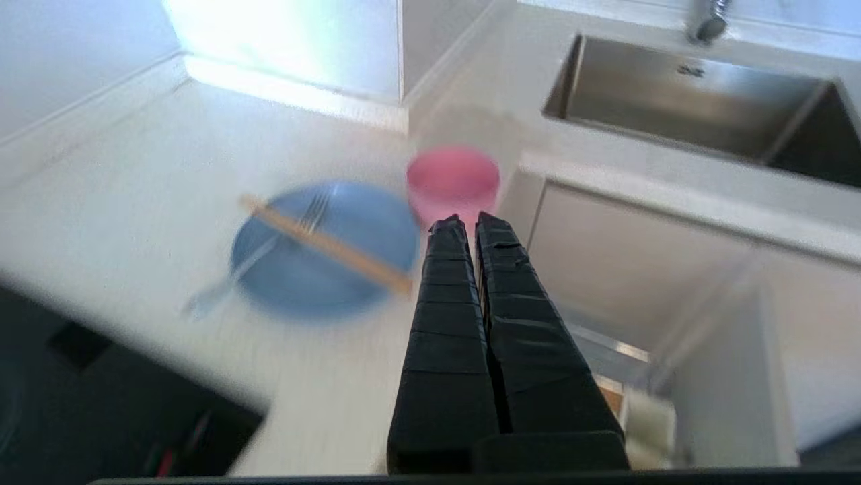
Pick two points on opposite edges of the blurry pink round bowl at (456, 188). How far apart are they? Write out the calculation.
Physical span ≈ 11.0 cm
Edges: (406, 181), (497, 195)
Apparent span = √((497 - 406)² + (195 - 181)²) = 92 px
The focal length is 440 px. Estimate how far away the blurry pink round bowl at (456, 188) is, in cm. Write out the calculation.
Distance = focal length · physical span / apparent span = 440 · 11.0 / 92 = 52.6 cm
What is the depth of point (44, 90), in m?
0.596
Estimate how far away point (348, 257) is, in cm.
45.5
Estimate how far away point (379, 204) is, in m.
0.528
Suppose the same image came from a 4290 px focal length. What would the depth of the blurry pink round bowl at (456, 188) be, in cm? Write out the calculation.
Distance = focal length · physical span / apparent span = 4290 · 11.0 / 92 = 512.9 cm
